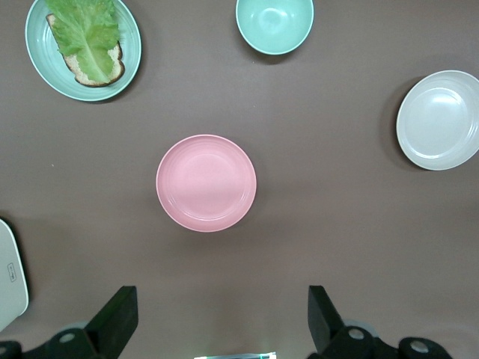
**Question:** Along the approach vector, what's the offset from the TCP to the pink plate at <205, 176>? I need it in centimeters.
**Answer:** 43.6 cm

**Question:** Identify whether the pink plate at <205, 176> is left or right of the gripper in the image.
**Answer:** left

